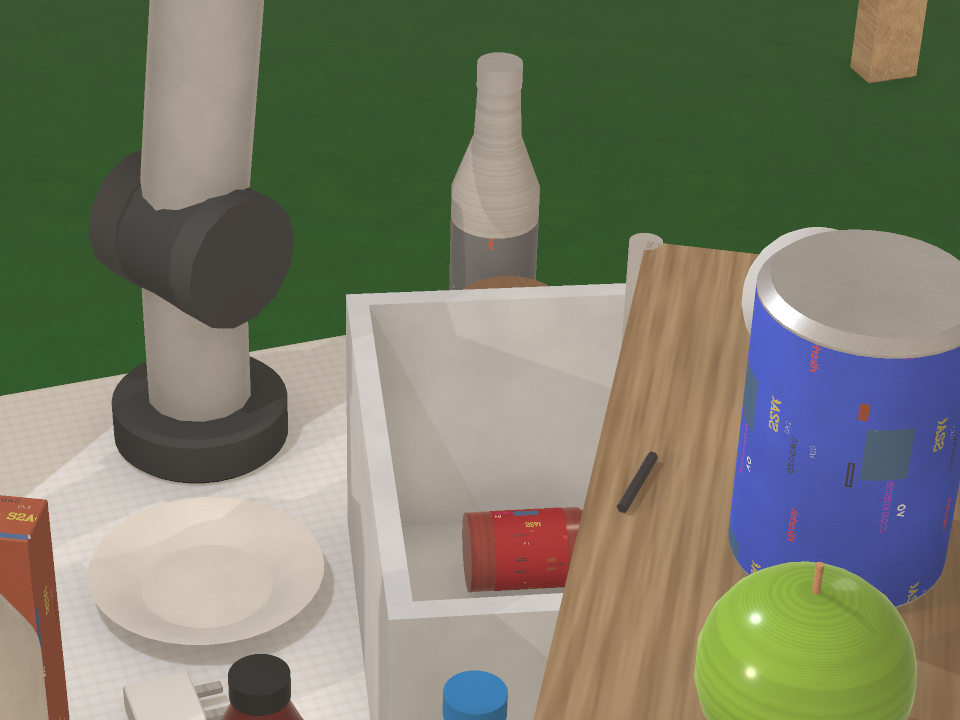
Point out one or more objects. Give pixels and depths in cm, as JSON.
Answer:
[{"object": "plate", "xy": [205, 570], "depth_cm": 135.7}, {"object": "bottle", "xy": [518, 548], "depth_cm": 132.0}]

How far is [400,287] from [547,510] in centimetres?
174.0

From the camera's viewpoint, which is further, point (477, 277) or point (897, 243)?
point (477, 277)

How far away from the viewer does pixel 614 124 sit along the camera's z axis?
11.454 ft

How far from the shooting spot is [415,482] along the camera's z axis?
1.38 m

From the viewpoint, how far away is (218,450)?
1421 mm

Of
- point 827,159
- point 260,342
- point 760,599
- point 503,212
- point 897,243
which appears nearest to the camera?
point 760,599

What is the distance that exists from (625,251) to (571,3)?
85.4 centimetres

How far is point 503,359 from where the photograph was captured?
1339mm

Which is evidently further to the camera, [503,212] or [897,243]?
[503,212]

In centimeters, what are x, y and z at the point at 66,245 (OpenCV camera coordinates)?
(-58.7, -16.3, 313.3)

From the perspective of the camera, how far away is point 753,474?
2.376ft

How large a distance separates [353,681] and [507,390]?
20.3 centimetres

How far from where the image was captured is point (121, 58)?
3641mm

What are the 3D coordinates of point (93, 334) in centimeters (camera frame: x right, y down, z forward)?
(-51.5, -3.4, 294.2)

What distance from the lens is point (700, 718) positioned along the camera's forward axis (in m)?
0.69

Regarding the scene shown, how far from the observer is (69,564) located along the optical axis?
1364 mm

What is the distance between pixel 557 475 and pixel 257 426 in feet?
0.66
